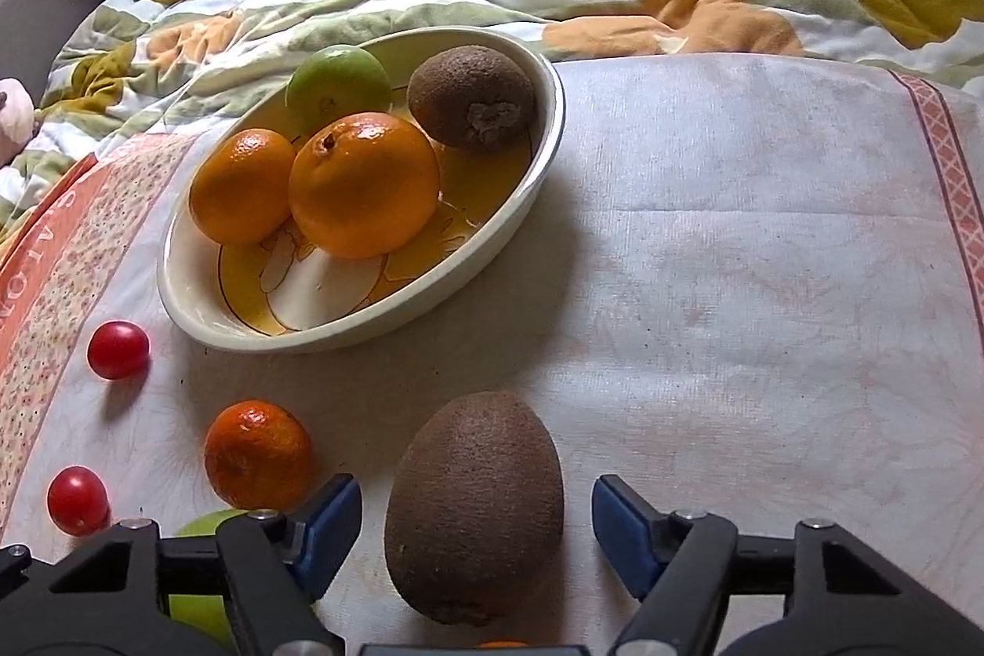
Q1. Taking max over x of the image's centre point and the red cherry tomato near (121, 344), which would be picked, the centre or the object?
[A] the centre [B] the object
A1. [A] the centre

Q2. Listing the red cherry tomato near (121, 344) and the kiwi near (473, 518) by position from left to right, someone accidentally reversed the order. Which ended up first, the kiwi near (473, 518) or the red cherry tomato near (121, 344)?
[A] the red cherry tomato [B] the kiwi
A2. [B] the kiwi

